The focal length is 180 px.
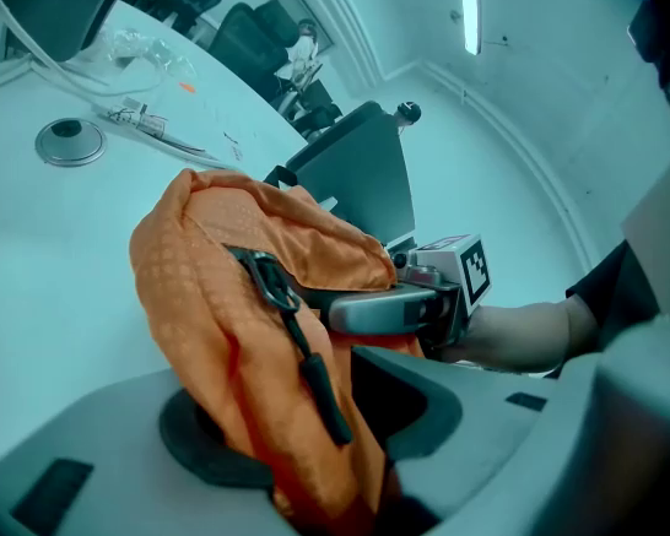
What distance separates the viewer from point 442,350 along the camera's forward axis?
192 millimetres

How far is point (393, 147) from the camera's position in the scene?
34.1 cm

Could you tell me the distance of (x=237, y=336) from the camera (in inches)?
2.44

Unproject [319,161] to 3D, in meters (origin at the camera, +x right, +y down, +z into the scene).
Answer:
(-0.027, -0.209, 0.329)

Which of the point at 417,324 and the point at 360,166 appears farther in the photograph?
the point at 360,166

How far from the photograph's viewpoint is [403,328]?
145mm

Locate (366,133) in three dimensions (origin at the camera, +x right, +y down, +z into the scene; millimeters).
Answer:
(63, -249, 295)

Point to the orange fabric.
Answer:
[236,312]

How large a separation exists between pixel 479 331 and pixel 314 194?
1.307ft

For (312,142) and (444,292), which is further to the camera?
(312,142)

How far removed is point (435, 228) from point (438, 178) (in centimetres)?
59.0

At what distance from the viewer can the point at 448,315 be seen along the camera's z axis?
0.17m

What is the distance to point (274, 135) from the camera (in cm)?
44.6

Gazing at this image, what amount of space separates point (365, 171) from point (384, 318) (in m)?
0.36

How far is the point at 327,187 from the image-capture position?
40.5 cm

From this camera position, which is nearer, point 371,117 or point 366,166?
point 371,117

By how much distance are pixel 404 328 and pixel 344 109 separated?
3.10 metres

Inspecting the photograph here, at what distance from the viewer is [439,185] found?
6.057ft
